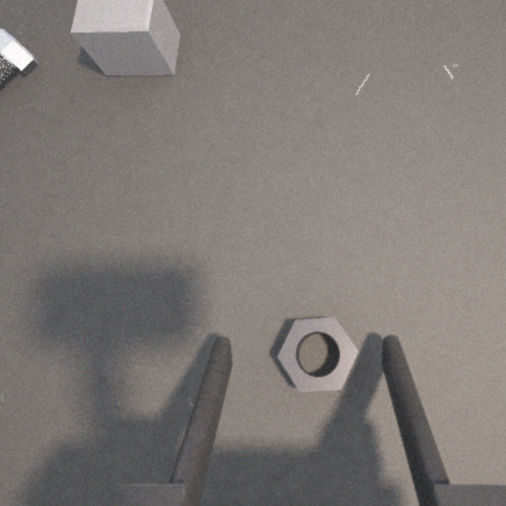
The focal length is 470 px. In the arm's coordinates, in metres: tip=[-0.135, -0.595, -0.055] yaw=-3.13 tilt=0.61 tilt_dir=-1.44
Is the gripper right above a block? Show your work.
Block: pixel (127, 30)
Where the gripper would land, going straight down: (309, 351)
Offset right in the image ≈ -0.071 m
Offset up in the image ≈ 0.130 m
Image right, in the arm's axes = (cos(yaw), sin(yaw)) = (cos(-3.13), sin(-3.13)) = (-1.000, -0.012)
Image up, in the arm's axes = (-sin(yaw), cos(yaw)) = (0.012, -1.000)
Move = offset right × image right + offset up × image up = -0.071 × (-1.000, -0.012) + 0.130 × (0.012, -1.000) = (0.073, -0.129) m
Target = tip + move = (-0.135, -0.595) + (0.073, -0.129) = (-0.062, -0.724) m
Distance to move = √(0.073² + (-0.129)²) = 0.148 m
Lined up (within 0.02 m)? 0.148 ≥ 0.02, so no
